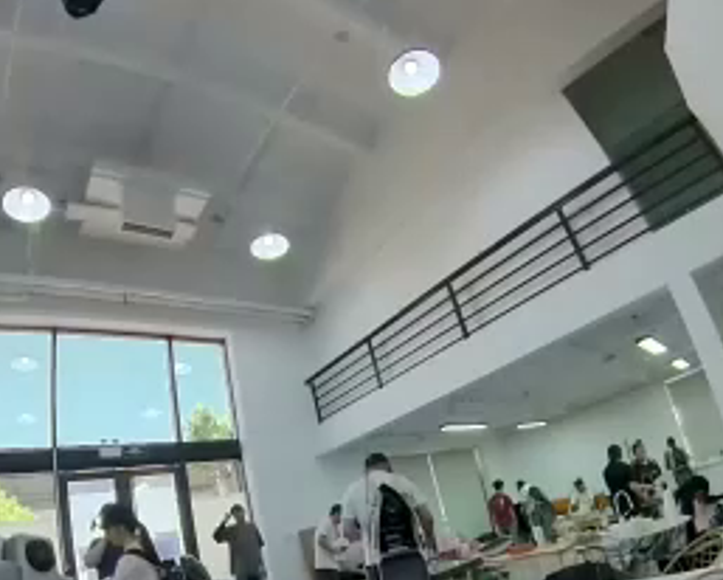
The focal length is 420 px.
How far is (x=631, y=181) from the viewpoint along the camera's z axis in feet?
12.890

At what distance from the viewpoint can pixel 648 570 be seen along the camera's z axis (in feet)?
7.410

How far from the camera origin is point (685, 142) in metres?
3.575

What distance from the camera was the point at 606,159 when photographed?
4134 millimetres

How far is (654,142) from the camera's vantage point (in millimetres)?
3789

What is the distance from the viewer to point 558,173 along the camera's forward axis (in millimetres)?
4490

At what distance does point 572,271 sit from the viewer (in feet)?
13.552

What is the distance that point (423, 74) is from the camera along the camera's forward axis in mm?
4334

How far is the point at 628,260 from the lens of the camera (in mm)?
3681
